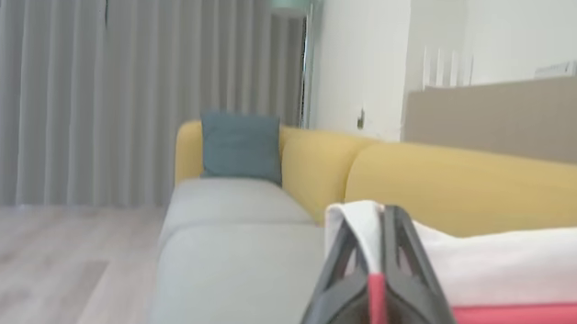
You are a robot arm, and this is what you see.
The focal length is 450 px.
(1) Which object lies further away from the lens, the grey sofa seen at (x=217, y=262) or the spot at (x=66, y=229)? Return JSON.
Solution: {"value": "spot at (x=66, y=229)"}
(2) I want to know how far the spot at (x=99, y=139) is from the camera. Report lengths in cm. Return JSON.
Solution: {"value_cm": 349.1}
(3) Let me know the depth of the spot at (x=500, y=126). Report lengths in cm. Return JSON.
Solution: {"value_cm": 124.1}
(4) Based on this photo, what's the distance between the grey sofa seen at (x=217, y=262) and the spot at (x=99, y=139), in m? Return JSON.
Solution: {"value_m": 2.659}
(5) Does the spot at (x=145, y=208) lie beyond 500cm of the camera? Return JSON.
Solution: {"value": false}
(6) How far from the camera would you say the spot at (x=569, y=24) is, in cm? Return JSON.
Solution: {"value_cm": 131.7}
